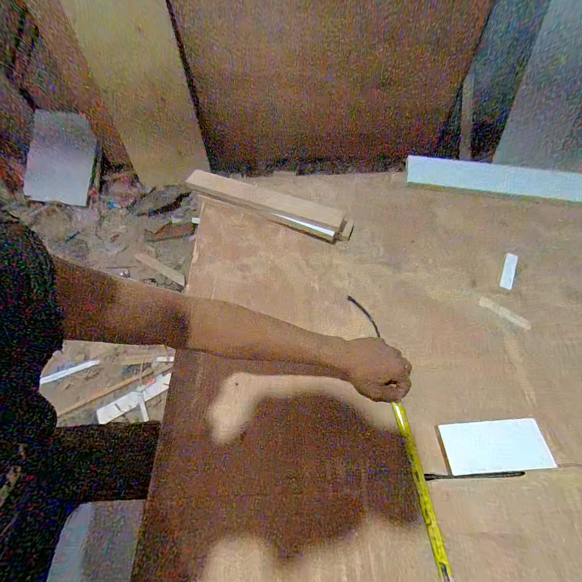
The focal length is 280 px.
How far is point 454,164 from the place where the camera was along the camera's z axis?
76.8 cm

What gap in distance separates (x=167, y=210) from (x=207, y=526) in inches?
66.34

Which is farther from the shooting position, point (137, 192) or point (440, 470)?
point (137, 192)

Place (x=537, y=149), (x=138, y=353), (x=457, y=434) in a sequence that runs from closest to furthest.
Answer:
(x=457, y=434), (x=537, y=149), (x=138, y=353)

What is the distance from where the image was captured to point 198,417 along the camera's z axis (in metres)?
0.503

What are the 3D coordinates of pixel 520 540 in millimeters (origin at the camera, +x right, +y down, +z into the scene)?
(323, 351, 393)

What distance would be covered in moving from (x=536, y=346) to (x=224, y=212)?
73.3 centimetres

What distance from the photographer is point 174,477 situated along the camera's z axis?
0.458 m

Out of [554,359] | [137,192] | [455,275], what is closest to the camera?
[554,359]

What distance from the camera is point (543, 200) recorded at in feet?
2.286

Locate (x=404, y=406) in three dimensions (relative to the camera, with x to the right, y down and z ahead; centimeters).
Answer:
(19.0, 19.4, 46.8)

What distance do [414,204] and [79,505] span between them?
0.887 m

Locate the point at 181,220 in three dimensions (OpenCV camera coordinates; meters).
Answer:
(-0.671, -0.431, 1.715)

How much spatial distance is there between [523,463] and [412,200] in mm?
574

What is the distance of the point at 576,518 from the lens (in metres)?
0.402

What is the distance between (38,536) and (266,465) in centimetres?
33.1

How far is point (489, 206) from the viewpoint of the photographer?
68.9 centimetres

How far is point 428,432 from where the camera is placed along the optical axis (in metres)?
0.451

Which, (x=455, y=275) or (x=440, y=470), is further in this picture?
(x=455, y=275)

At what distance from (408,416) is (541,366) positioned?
27.4 centimetres

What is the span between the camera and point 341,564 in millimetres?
383

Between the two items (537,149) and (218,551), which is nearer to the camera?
(218,551)

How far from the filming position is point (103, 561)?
39.6cm
